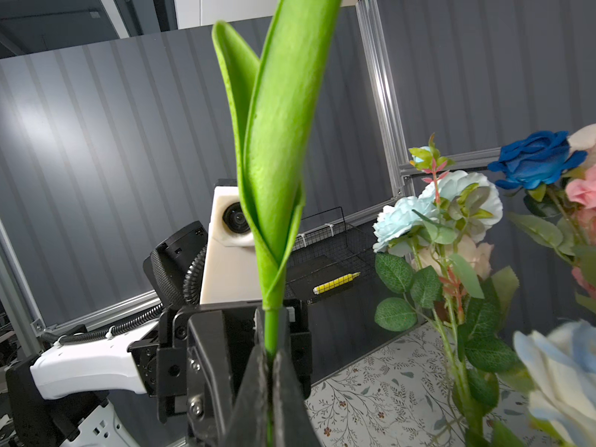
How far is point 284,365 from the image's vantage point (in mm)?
81

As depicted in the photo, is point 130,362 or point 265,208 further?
point 130,362

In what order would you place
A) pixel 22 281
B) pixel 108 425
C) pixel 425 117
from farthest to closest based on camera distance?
pixel 425 117
pixel 22 281
pixel 108 425

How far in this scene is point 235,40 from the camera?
79mm

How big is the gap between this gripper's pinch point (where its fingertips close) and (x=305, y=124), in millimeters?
80

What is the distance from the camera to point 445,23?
0.590 m

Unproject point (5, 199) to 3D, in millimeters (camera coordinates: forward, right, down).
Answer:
(467, -624, -47)

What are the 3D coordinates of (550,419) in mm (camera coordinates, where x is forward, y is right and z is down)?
(144, 126, 92)

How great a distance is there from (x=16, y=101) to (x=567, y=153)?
90.3 cm

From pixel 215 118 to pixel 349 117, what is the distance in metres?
0.393

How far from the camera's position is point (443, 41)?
60.6cm

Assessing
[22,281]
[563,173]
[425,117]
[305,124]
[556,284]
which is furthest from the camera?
[425,117]

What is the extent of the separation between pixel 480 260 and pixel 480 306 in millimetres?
41

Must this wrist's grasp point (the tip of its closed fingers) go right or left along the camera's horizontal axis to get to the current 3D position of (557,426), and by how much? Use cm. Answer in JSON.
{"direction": "right", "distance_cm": 13.9}

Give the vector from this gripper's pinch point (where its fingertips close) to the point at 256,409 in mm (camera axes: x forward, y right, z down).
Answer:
(-30, 1, -3)

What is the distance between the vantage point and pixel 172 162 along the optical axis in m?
0.583

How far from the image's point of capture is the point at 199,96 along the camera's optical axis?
59.2 cm

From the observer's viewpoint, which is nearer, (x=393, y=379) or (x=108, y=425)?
(x=108, y=425)

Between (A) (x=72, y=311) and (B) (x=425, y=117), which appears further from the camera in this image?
(B) (x=425, y=117)

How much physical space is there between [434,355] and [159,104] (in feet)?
3.054

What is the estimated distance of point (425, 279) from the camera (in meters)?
0.280

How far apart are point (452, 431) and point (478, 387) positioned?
1.357ft

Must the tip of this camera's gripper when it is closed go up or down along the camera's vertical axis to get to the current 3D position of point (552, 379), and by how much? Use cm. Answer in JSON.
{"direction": "down", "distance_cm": 2.6}

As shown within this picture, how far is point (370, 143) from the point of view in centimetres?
79.2

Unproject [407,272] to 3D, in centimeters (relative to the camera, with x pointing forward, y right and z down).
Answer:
(28.4, 11.5, 4.9)

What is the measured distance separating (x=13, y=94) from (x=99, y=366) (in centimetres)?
58.2

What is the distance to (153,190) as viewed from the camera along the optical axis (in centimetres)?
57.3
